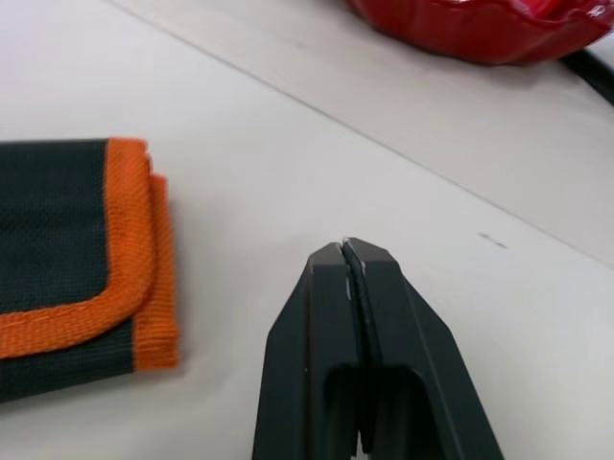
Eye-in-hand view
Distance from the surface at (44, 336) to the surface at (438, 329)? 0.084 m
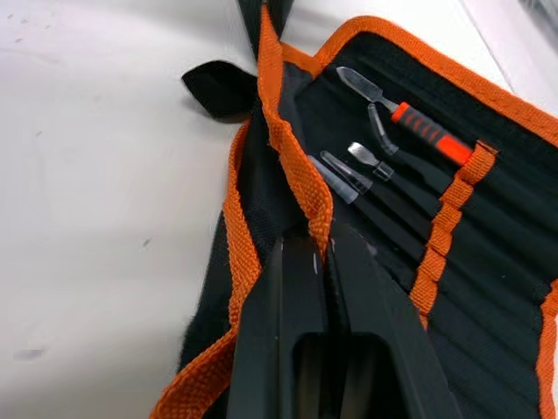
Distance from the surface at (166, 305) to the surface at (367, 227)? 0.080 m
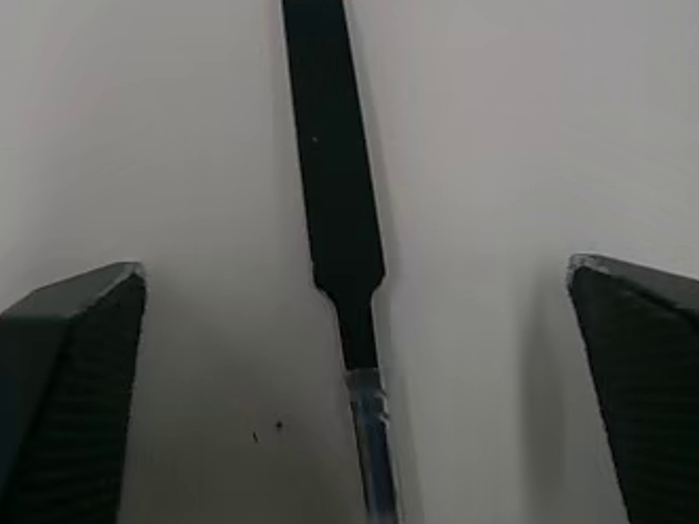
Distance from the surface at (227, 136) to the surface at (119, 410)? 0.047 m
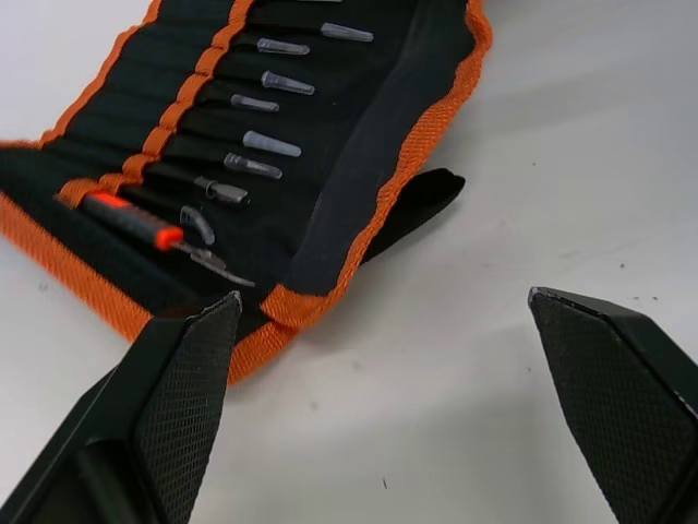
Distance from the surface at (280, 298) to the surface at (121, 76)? 0.148 m
